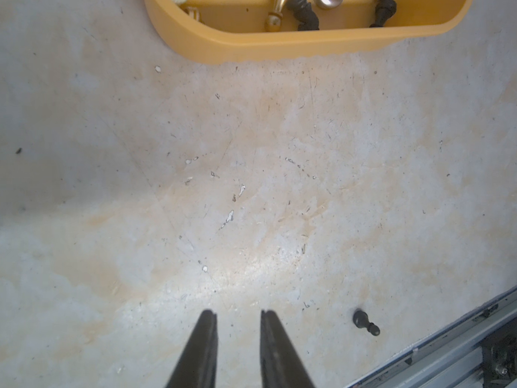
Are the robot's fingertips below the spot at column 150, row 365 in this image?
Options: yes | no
no
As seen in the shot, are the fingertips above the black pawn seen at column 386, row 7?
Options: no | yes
no
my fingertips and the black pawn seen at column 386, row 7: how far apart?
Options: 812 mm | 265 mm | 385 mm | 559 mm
265 mm
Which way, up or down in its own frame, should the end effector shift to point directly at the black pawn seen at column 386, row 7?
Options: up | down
up
